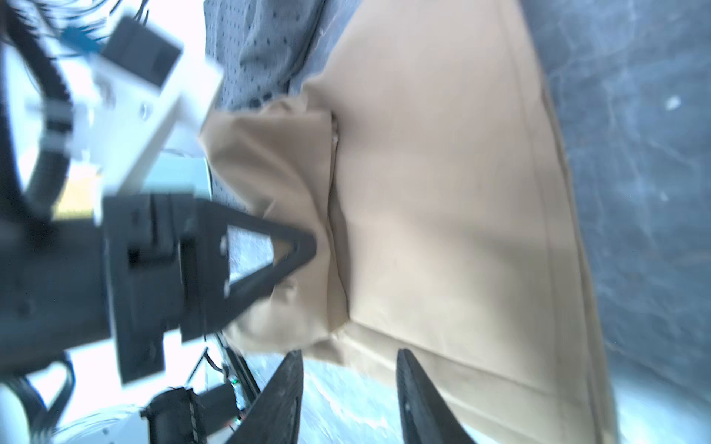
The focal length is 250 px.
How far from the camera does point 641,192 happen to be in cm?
8.6

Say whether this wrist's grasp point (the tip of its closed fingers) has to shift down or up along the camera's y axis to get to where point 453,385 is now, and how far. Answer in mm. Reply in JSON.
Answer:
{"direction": "down", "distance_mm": 36}

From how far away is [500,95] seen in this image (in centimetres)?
10.9

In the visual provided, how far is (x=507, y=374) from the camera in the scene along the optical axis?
12.1 cm

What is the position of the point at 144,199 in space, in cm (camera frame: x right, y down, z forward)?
(-8.5, -0.8, 10.3)

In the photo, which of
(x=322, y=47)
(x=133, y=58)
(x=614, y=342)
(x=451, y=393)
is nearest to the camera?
(x=614, y=342)

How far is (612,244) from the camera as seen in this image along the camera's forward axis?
3.62 inches

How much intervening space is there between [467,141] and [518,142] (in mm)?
20

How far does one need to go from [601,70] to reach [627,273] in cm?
7.0

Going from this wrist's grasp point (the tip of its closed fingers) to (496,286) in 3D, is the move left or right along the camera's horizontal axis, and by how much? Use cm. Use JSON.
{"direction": "right", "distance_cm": 7.0}

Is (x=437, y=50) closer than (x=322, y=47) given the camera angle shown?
Yes

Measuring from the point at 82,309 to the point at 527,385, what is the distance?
19.4 centimetres

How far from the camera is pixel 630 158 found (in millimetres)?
88

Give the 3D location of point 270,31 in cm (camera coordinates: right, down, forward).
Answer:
(-7.2, -16.3, 22.9)

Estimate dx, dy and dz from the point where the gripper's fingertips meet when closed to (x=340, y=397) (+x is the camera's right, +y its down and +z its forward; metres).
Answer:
(-0.008, 0.097, 0.128)

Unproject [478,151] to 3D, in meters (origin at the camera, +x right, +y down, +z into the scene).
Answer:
(0.060, -0.030, 0.115)

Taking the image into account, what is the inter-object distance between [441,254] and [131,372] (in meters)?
0.145

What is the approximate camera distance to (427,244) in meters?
0.136

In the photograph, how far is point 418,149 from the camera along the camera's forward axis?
0.441 ft

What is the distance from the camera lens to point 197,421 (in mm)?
372

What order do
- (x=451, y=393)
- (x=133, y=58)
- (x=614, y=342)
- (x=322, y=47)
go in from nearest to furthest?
1. (x=614, y=342)
2. (x=133, y=58)
3. (x=451, y=393)
4. (x=322, y=47)

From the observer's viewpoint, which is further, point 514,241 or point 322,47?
point 322,47

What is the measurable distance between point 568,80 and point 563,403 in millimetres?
125

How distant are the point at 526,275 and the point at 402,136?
0.089 m

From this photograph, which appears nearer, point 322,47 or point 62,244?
point 62,244

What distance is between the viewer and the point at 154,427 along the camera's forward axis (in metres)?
0.340

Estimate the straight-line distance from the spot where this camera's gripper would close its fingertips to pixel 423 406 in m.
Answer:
0.035
